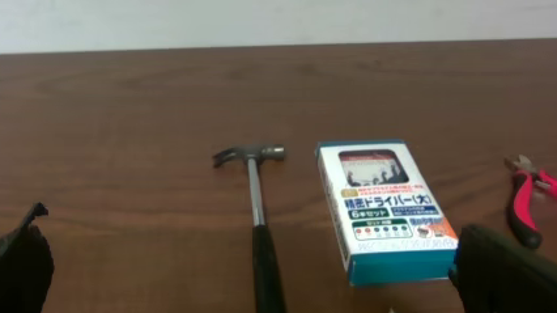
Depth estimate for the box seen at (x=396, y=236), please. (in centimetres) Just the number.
28.5
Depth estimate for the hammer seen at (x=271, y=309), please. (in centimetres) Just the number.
25.4
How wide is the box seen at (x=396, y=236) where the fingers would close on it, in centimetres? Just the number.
7.8
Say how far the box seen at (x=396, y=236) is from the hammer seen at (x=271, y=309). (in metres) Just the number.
0.098
